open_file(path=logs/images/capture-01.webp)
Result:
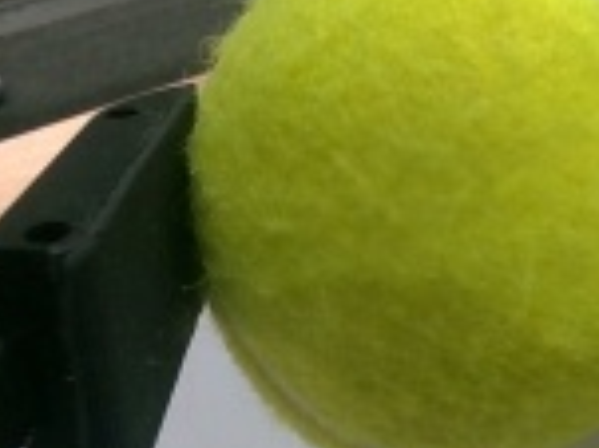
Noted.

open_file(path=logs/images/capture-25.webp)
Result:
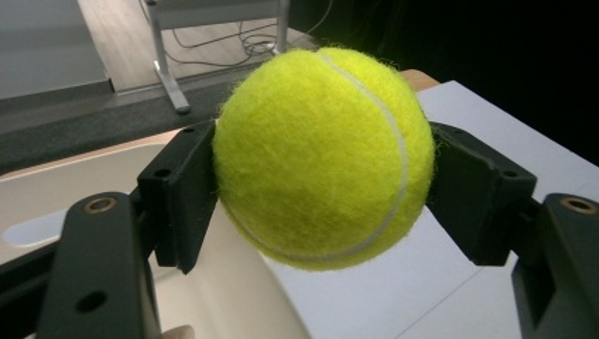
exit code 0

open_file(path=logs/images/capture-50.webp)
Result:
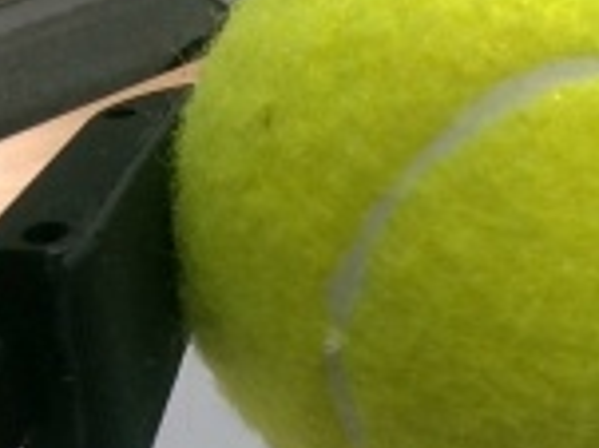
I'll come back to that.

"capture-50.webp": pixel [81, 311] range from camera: 7.8cm
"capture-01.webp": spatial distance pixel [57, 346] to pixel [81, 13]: 184.5cm
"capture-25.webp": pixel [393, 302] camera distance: 30.5cm
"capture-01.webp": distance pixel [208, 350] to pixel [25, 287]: 30.8cm
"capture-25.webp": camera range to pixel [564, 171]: 49.3cm
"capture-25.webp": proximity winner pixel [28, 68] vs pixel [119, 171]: Pixel [119, 171]
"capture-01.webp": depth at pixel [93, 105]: 159.9cm
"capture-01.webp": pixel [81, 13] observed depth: 181.9cm
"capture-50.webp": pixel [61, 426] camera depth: 8.2cm
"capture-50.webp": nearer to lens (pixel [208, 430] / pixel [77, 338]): Pixel [77, 338]
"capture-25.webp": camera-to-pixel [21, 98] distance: 141.1cm
